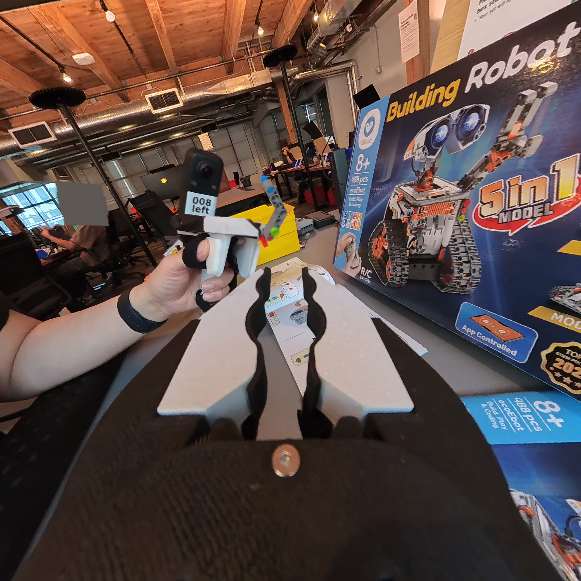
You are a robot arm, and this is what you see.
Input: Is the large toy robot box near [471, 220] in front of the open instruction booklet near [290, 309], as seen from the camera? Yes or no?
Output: Yes.
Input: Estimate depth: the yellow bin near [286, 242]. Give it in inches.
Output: I'd estimate 22.8 inches.
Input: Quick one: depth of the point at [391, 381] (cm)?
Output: Maybe 7.1 centimeters.
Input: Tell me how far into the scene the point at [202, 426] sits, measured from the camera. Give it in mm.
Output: The depth is 62 millimeters.
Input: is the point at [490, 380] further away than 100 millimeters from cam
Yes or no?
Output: Yes.
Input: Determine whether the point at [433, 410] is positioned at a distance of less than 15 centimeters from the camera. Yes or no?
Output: Yes.
